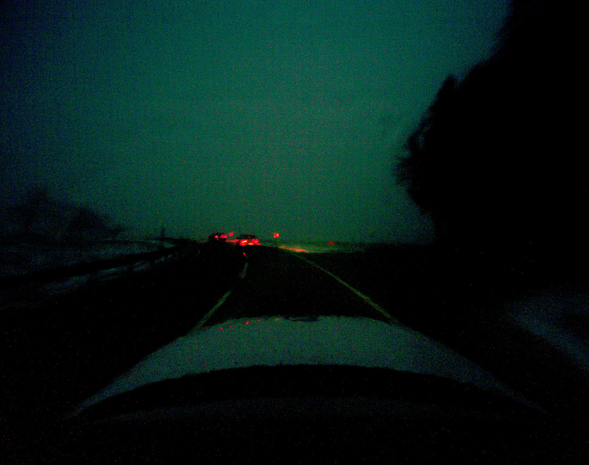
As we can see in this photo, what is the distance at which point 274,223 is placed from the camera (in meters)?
25.2

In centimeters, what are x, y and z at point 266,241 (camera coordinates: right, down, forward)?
(-361, 112, 2507)

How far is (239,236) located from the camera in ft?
115

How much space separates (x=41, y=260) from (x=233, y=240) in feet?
82.9

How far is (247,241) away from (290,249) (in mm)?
4535

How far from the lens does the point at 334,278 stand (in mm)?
7544

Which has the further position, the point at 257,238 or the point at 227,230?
the point at 227,230

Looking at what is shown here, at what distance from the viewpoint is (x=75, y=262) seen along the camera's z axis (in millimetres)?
14147

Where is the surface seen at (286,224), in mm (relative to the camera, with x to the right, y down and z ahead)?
(-1353, -705, 25216)

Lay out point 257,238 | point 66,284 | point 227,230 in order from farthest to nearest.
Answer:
point 227,230, point 257,238, point 66,284

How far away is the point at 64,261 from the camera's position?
14225 mm

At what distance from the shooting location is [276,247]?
22438mm

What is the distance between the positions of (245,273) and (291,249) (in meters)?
11.0

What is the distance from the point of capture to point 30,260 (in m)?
14.0

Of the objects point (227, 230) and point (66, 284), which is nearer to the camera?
point (66, 284)

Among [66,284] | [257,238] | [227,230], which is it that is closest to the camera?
[66,284]

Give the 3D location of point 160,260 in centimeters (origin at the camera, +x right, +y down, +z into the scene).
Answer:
(-718, 153, 1147)

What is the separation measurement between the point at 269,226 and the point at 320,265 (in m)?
15.6

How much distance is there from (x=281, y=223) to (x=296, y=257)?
11.7 m

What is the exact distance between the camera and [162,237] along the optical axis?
37.8 ft

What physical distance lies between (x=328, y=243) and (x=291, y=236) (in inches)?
196

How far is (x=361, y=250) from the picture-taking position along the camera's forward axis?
22205mm

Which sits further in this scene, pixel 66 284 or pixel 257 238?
pixel 257 238
